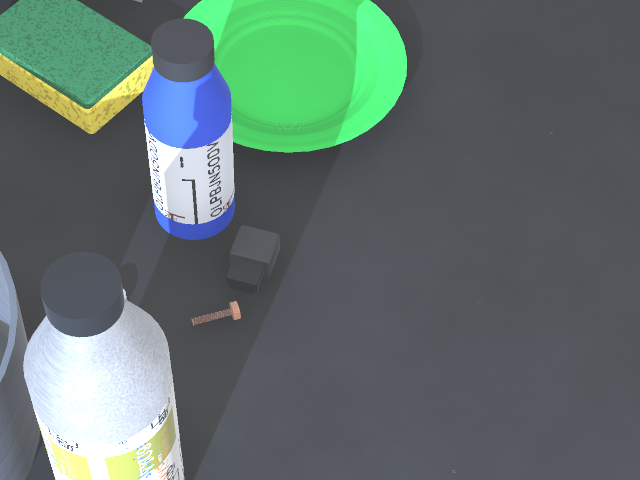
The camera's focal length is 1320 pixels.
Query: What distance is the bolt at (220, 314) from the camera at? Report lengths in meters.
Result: Close to 0.693 meters.
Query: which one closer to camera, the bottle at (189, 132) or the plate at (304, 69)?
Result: Going with the bottle.
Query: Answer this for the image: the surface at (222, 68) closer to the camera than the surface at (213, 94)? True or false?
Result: false
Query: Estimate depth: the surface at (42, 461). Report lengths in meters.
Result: Approximately 0.648 meters.
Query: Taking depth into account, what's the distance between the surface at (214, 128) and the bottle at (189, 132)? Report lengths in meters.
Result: It's about 0.013 meters.
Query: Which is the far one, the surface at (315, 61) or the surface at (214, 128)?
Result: The surface at (315, 61) is more distant.
